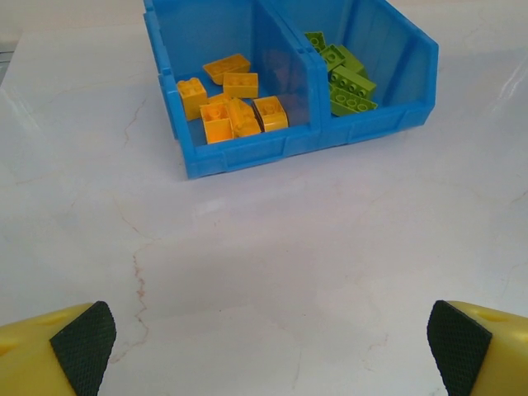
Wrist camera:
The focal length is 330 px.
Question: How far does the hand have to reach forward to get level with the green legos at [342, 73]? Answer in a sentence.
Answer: Along the tool axis, the green legos at [342, 73] sits beyond the tool tip by 421 millimetres.

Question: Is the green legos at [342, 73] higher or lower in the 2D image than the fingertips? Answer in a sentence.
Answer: The green legos at [342, 73] is higher in the 2D image.

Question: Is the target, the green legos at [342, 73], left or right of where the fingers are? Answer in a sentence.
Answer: To grasp the green legos at [342, 73], the jaws have to slide right.

